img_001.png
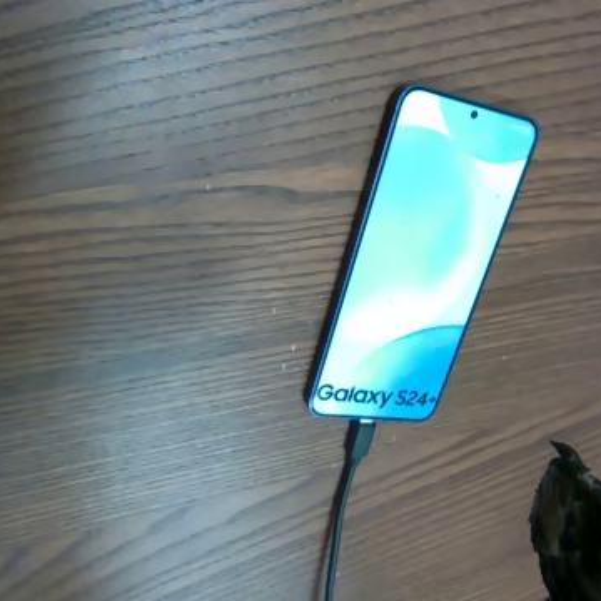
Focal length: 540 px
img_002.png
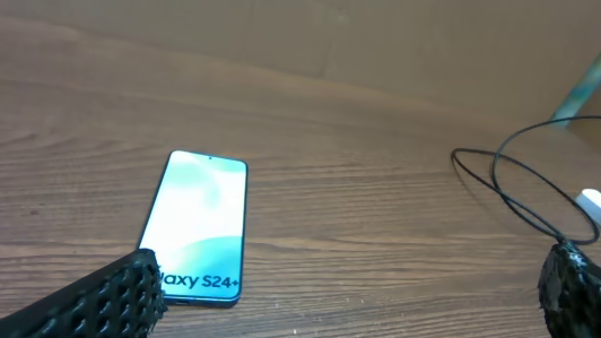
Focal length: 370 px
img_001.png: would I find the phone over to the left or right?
right

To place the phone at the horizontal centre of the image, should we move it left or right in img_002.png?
right

